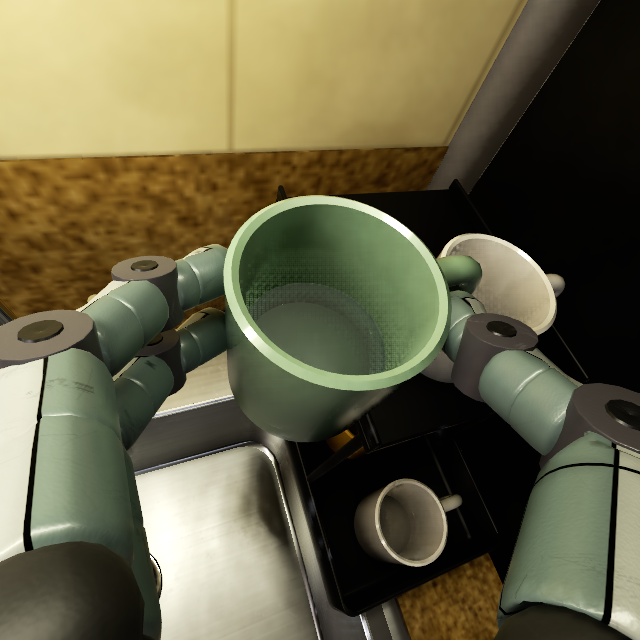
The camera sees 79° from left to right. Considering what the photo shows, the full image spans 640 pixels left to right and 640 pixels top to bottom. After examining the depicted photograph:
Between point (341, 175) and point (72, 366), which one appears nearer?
point (72, 366)

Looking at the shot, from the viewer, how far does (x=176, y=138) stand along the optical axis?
0.899 feet

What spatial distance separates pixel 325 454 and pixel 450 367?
0.235 m

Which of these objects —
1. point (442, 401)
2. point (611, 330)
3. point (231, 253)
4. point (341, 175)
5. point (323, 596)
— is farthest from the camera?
point (323, 596)

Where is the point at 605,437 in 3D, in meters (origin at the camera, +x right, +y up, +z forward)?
(0.052, -0.022, 0.070)

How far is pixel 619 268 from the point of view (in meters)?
0.279

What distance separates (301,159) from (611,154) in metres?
0.228

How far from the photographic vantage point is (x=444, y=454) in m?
0.428

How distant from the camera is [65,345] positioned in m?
0.069

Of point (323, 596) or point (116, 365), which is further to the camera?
point (323, 596)

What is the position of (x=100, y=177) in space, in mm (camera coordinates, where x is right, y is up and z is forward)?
(-159, 104, 279)

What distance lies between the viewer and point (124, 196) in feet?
0.981

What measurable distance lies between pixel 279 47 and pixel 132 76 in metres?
0.092

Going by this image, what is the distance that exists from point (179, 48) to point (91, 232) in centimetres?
16.6

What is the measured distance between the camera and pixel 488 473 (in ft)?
1.481

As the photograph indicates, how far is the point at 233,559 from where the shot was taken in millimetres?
500

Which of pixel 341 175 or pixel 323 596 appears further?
pixel 323 596

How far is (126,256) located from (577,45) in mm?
399

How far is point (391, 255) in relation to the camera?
0.135m

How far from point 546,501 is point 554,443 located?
24 mm

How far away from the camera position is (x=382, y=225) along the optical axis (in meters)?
0.129

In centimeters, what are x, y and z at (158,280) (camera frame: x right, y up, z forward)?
(-4.1, 1.0, 9.7)

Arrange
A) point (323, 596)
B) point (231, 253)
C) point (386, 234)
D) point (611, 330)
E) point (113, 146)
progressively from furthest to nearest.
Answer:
point (323, 596)
point (611, 330)
point (113, 146)
point (386, 234)
point (231, 253)
